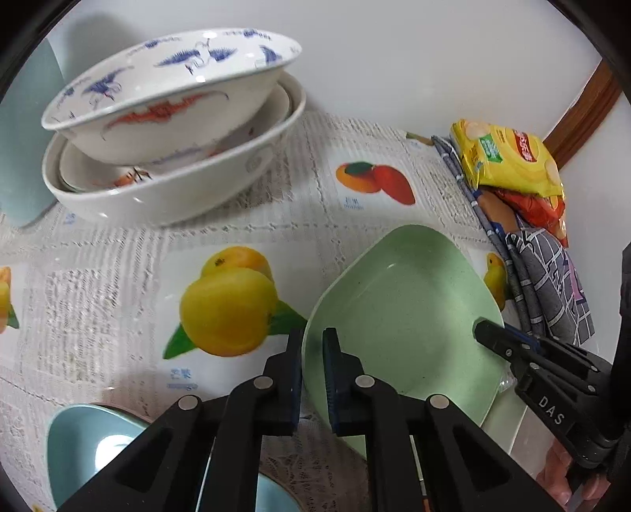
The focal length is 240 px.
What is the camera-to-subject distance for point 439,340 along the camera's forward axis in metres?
0.15

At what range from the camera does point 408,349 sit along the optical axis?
0.481ft

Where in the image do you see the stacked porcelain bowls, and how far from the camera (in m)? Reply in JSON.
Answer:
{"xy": [173, 130], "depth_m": 0.082}

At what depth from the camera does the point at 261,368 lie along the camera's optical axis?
4.80 inches

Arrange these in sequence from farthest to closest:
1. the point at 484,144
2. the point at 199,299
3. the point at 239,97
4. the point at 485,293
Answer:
the point at 484,144, the point at 485,293, the point at 199,299, the point at 239,97

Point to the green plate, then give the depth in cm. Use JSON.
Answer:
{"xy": [406, 315], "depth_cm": 15.3}

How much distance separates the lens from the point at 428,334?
0.503 ft

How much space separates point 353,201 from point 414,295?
0.284 ft

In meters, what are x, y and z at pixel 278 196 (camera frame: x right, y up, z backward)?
(-0.024, 0.057, -0.170)

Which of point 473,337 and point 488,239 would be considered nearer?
point 473,337

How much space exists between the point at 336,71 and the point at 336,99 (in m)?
0.04

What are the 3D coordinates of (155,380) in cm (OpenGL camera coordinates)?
(-8.4, -5.7, -10.2)

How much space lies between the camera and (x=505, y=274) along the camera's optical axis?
203mm

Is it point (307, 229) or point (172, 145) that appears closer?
point (172, 145)

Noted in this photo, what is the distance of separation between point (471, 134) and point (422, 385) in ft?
0.96

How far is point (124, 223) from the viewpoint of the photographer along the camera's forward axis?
0.348 feet

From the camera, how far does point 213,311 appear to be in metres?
0.12

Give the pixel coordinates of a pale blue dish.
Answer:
(86, 445)

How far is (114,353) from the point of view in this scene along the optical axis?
0.10 m

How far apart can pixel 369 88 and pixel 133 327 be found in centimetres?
33.3
